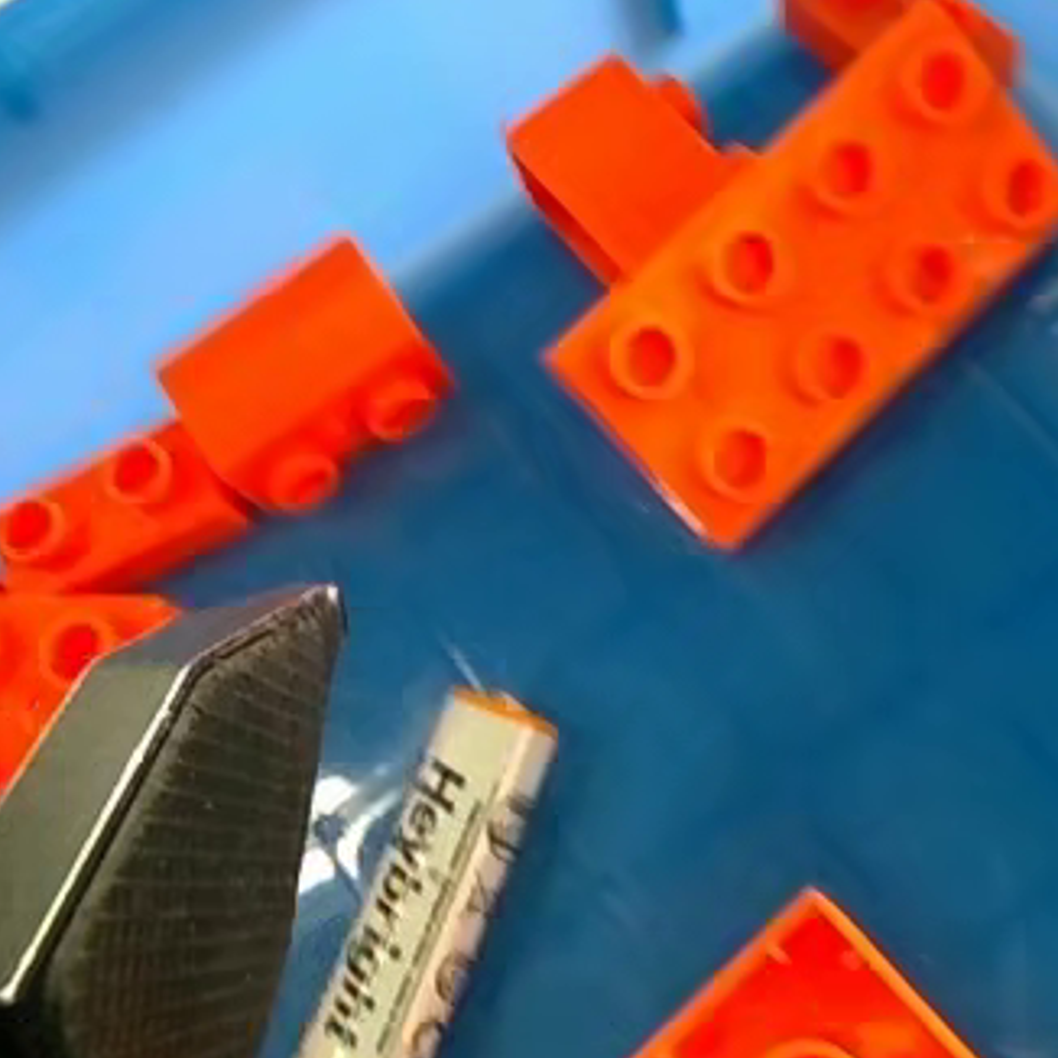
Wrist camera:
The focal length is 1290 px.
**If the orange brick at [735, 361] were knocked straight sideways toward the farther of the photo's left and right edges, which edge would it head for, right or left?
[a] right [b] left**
b

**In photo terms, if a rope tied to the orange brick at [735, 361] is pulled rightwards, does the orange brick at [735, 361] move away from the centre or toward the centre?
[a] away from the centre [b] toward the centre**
a

